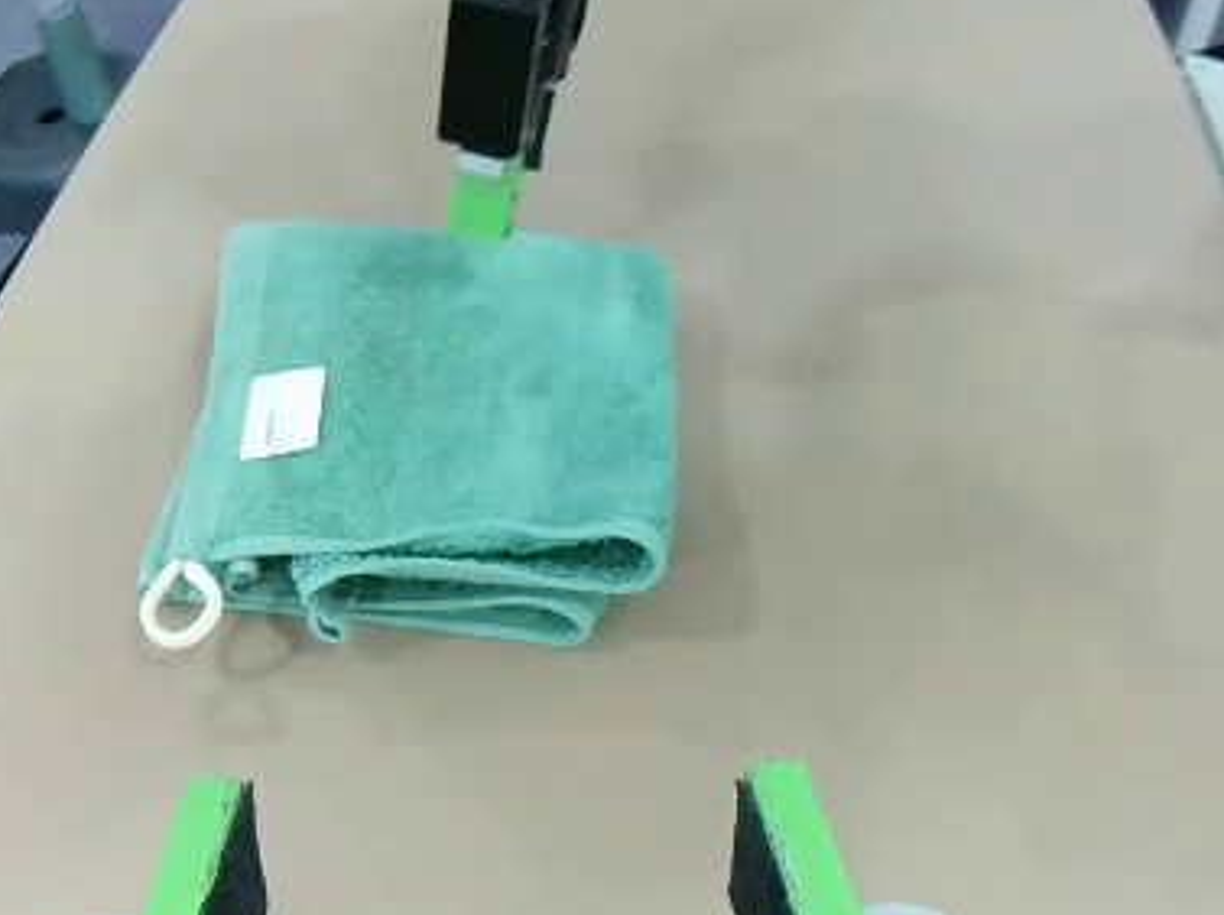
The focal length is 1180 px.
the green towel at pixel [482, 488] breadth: 173 mm.
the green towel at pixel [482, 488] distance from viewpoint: 398 mm.
